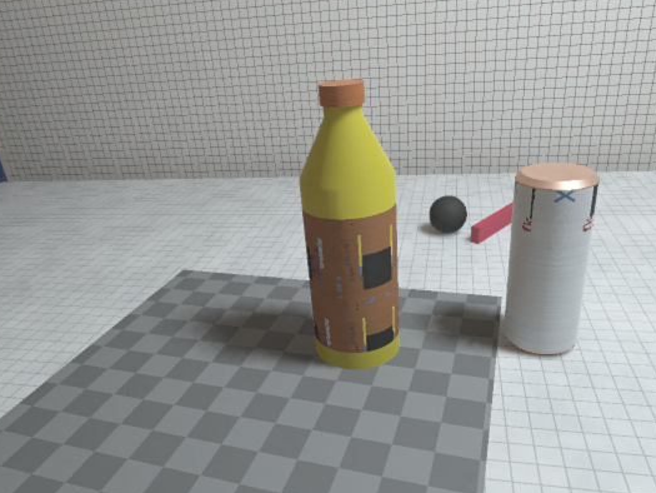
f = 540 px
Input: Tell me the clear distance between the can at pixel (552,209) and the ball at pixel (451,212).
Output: 0.181 meters
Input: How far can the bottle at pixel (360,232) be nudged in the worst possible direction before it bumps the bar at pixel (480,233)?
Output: 0.193 meters
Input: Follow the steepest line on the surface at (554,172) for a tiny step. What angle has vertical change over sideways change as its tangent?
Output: 0°
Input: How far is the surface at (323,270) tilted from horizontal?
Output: 90°
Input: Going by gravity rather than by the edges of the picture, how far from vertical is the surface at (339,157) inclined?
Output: 27°
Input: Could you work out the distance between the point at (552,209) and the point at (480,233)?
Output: 0.238 meters
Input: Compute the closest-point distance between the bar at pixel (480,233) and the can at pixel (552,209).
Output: 0.159 meters
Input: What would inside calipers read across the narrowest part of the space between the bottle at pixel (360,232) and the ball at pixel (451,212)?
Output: 0.193 meters
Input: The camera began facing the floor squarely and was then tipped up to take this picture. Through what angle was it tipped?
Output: 67°
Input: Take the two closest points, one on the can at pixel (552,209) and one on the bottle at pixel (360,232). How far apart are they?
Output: 0.081 meters
